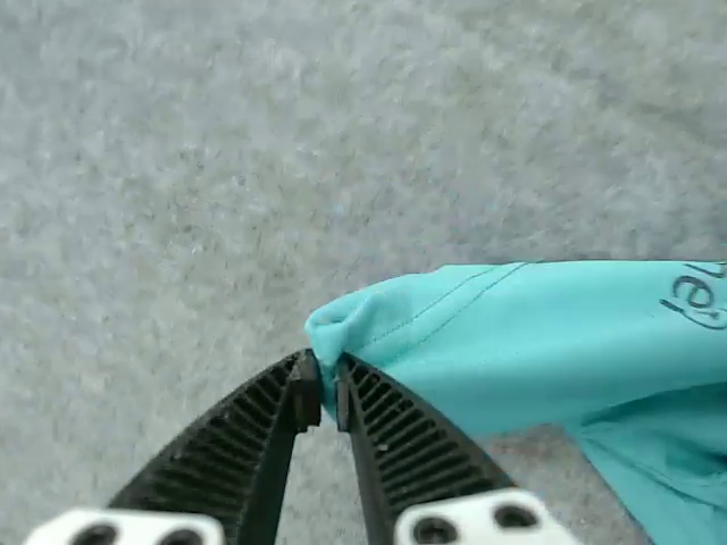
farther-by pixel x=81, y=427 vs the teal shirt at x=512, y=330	3 inches.
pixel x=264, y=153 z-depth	9 inches.
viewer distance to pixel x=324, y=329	6 inches.
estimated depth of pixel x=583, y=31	8 inches.
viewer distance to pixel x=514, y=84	8 inches.
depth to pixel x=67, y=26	9 inches.
